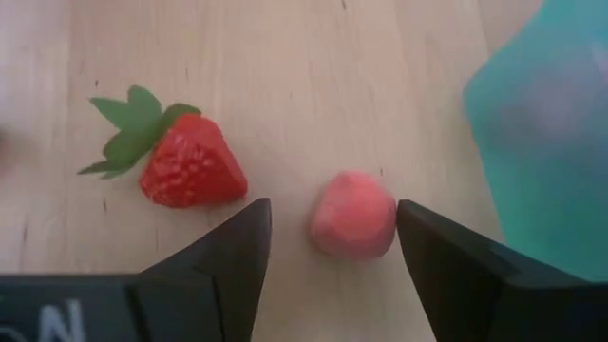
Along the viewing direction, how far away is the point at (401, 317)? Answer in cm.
Roughly 12.2 centimeters from the viewpoint.
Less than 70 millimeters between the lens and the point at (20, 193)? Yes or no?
no
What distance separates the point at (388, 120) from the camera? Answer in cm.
That's 14.0 centimeters.
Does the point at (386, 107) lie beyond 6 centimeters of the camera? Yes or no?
yes
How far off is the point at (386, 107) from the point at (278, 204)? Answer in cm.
About 6.6 centimeters apart.
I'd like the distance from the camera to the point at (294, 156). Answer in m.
0.128 meters.
